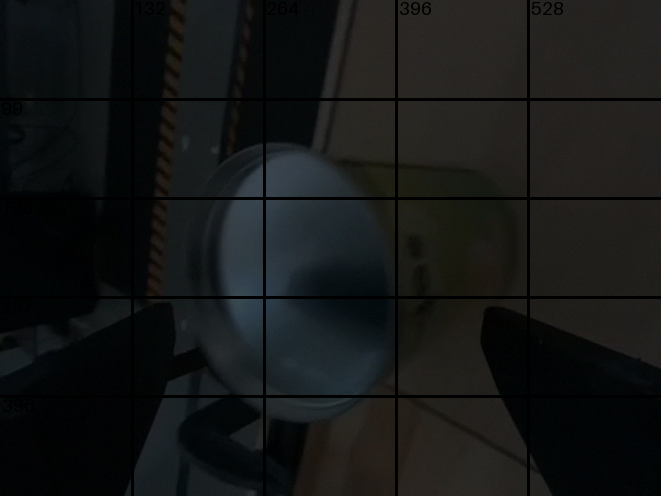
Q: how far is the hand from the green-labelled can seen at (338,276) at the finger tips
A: 22 millimetres
